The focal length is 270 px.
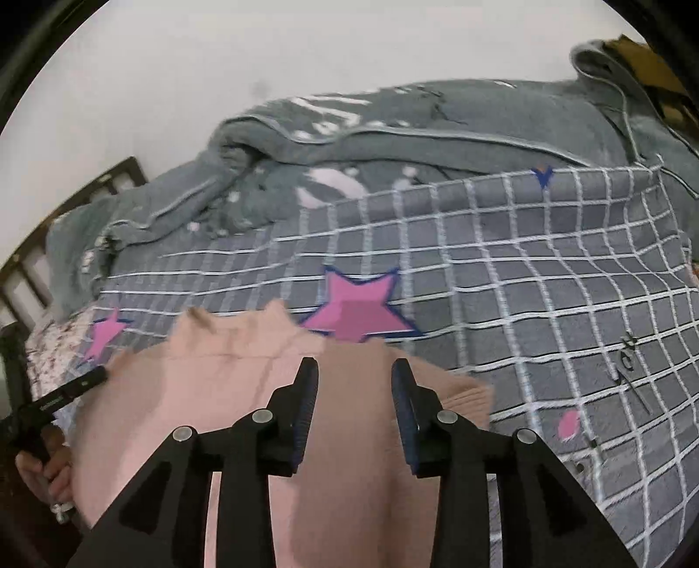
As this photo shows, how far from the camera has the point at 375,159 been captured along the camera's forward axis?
31.3 cm

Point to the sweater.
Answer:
[462,394]

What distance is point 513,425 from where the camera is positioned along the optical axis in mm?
129

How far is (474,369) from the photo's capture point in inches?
6.65

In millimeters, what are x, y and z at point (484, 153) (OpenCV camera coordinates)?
(150, -167, 253)

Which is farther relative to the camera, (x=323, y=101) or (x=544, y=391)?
(x=323, y=101)

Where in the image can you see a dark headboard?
[34,238]

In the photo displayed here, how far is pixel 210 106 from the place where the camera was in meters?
0.61

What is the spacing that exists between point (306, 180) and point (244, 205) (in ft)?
0.35

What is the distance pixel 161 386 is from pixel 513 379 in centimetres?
31.0

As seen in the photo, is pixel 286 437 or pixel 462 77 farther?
pixel 462 77

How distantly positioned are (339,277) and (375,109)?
0.29m

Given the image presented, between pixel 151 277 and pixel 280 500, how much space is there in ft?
1.44

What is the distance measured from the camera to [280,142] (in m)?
0.34

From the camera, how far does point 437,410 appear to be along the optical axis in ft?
0.27

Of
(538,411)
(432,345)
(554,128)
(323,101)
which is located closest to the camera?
(538,411)

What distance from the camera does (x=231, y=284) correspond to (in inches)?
12.97

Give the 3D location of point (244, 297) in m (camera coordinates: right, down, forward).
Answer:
(-0.130, -0.001, 0.300)

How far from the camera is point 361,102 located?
372 mm
